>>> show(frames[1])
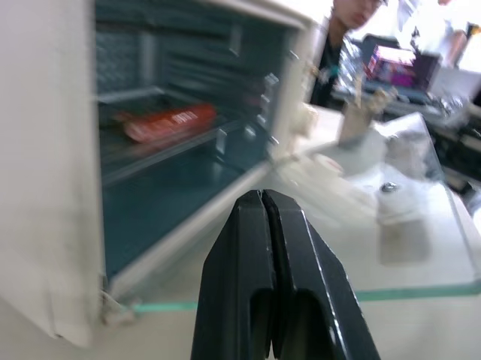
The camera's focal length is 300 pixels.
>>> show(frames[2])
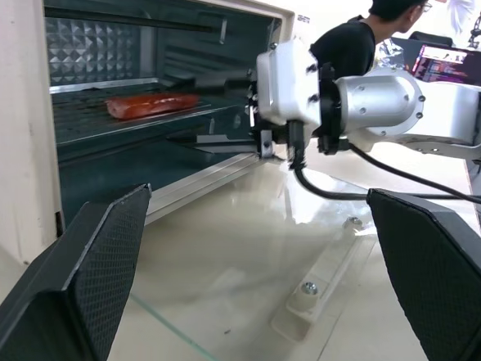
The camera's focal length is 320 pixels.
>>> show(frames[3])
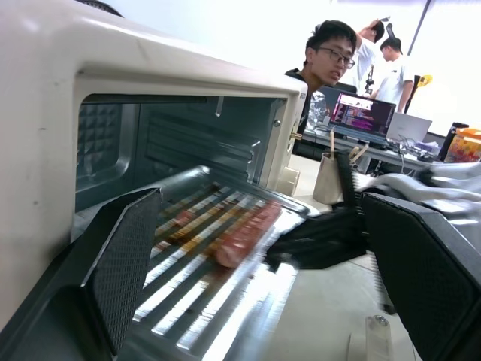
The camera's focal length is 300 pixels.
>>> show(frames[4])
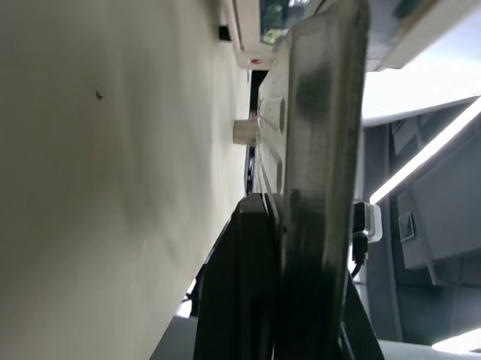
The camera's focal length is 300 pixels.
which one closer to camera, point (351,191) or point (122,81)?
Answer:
Point (351,191).
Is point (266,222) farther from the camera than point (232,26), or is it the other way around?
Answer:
Point (232,26).
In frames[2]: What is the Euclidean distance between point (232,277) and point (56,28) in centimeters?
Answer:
Approx. 32.8 cm.
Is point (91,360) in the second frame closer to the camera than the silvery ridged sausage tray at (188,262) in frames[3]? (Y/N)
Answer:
Y.
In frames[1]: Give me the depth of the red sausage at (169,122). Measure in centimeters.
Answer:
Approx. 37.3 cm.
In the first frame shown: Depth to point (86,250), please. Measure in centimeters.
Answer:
Approx. 13.7 cm.
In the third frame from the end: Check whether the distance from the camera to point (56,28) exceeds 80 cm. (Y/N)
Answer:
N.
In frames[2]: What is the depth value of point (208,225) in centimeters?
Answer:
Approx. 30.3 cm.
